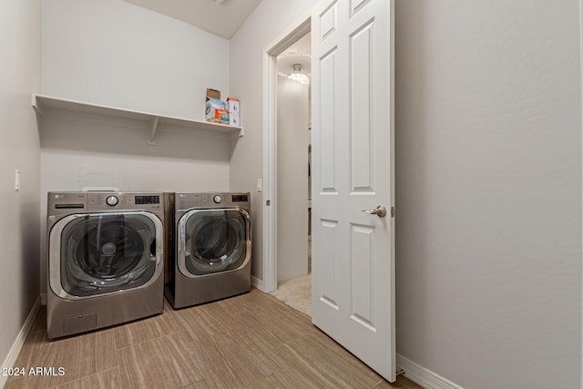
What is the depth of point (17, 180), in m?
1.475
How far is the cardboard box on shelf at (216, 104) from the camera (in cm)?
270.5
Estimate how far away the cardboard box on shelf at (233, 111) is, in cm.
276.6
